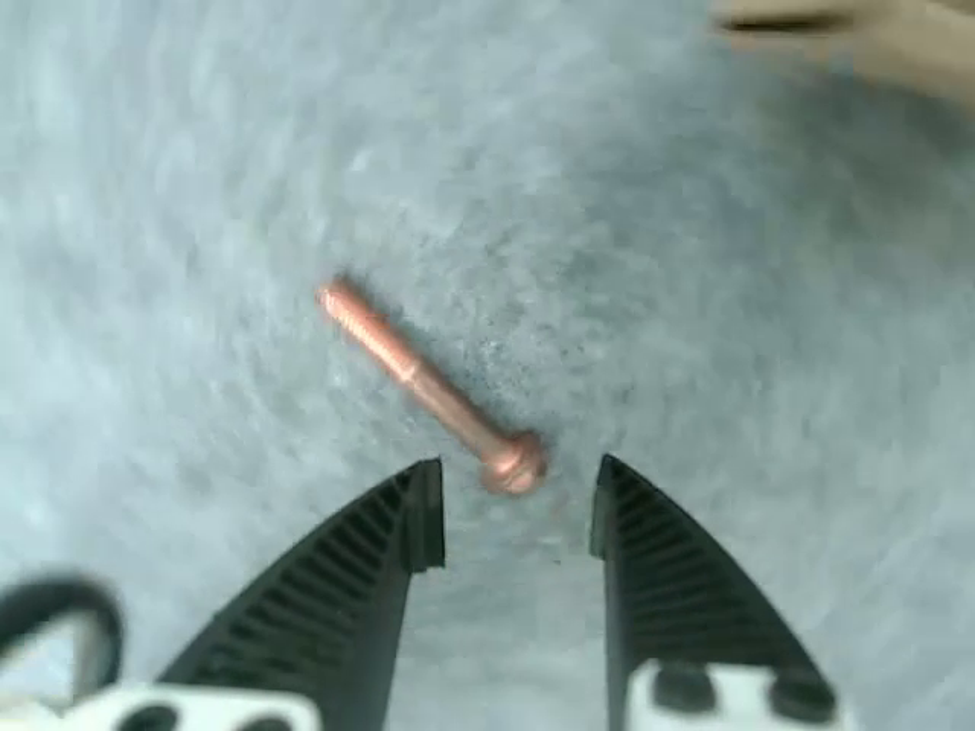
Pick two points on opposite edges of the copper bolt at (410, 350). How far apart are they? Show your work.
Physical size ~ 7.9 cm
Endpoints: (342, 276), (535, 485)
Size in pixels = sqrt((535 - 342)**2 + (485 - 276)**2) = 284 px
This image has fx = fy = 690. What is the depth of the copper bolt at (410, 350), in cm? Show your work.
Distance from the camera = focal length * physical size / size in pixels = 690 * 7.9 / 284 = 19.2 cm
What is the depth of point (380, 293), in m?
0.174
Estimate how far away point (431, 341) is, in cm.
18.0
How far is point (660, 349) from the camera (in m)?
0.181
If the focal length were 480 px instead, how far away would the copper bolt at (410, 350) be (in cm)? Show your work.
Distance from the camera = focal length * physical size / size in pixels = 480 * 7.9 / 284 = 13.4 cm
